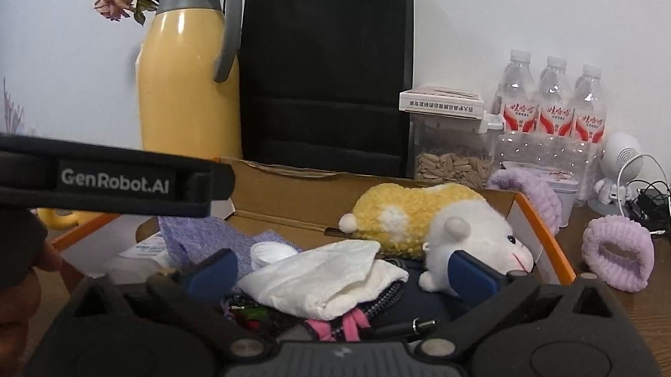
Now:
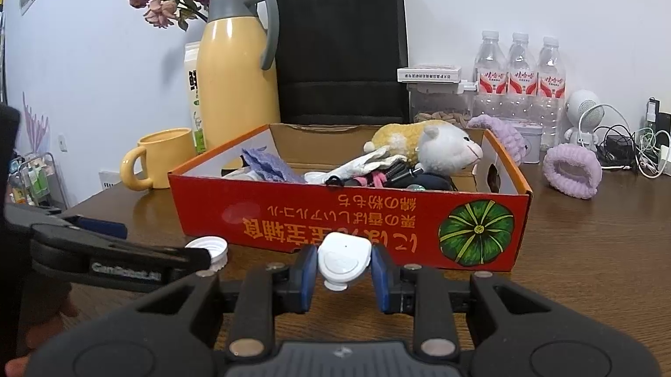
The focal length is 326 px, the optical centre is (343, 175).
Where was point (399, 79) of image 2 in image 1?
[402, 106]
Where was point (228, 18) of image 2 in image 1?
[181, 9]
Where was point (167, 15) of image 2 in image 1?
[121, 5]
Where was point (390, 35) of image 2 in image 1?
[394, 44]
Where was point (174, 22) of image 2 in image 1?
[129, 14]
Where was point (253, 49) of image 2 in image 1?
[208, 52]
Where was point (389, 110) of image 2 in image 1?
[384, 143]
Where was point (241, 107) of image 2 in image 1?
[186, 131]
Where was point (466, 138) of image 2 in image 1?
[511, 237]
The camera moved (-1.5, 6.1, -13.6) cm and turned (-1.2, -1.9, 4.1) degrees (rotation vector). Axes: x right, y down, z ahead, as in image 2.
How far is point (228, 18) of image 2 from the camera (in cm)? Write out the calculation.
Same point in image 1: (181, 9)
Lens distortion: too large to triangulate
Estimated depth ≈ 45.7 cm
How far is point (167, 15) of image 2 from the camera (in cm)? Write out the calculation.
Same point in image 1: (121, 5)
Lens distortion: too large to triangulate
Estimated depth ≈ 52.1 cm
